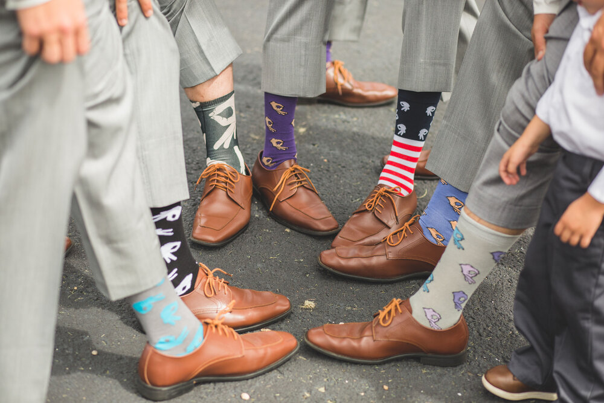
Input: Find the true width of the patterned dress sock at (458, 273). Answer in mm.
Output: Around 80 millimeters
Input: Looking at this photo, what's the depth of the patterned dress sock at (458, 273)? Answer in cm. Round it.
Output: Around 138 centimeters
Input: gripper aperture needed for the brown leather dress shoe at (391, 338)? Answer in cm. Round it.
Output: Around 12 centimeters
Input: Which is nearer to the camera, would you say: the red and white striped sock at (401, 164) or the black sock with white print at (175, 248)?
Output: The black sock with white print
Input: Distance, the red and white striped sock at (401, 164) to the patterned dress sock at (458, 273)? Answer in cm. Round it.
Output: Around 47 centimeters
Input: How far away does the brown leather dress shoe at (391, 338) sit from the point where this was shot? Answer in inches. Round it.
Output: Around 58 inches
